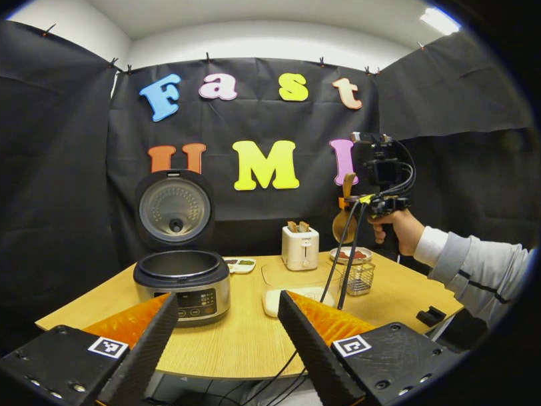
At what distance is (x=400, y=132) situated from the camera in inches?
41.71

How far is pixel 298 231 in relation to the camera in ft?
2.842

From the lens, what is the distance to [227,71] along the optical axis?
1.037m

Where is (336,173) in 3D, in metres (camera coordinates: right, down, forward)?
(0.374, -0.182, 1.133)

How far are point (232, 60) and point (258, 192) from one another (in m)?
0.964

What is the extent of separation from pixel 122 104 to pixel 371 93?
5.314 feet

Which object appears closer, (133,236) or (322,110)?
(133,236)

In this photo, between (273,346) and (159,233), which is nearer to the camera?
(273,346)

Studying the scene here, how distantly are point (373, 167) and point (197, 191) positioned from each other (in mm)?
414

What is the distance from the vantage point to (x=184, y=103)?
99.6cm

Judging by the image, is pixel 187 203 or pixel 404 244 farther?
pixel 187 203

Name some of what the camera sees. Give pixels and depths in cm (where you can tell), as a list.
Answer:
- plate (350,255)
- wire chopstick holder (360,278)
- white bowl (275,301)
- sectioned dish (240,265): 81.0 cm
- white toaster (300,247): 74.6 cm
- wooden spoon (340,225)

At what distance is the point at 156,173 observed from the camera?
461 mm

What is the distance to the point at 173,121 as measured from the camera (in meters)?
0.990

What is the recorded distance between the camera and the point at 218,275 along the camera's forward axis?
408 millimetres

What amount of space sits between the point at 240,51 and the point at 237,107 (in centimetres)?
53.3

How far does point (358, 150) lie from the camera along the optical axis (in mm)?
1150

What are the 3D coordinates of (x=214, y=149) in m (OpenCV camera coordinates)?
(-0.284, -0.316, 1.037)
